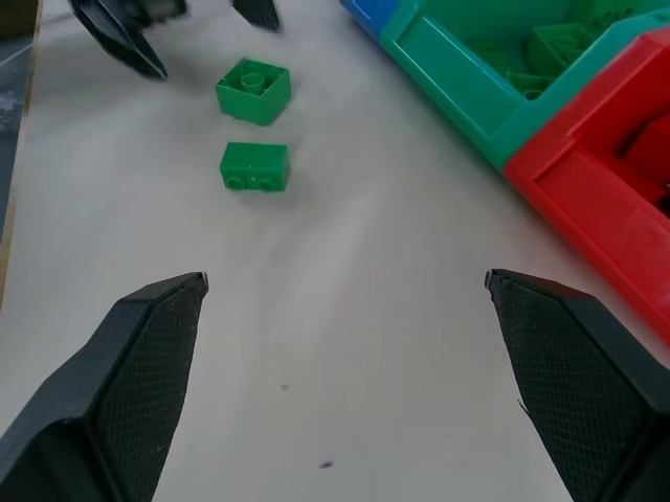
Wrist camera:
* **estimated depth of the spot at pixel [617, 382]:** 6cm.
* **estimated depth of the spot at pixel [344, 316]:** 18cm.
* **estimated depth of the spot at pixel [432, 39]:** 22cm.
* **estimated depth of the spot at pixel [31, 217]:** 20cm.
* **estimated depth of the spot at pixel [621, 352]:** 6cm.
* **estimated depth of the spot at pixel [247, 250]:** 20cm.
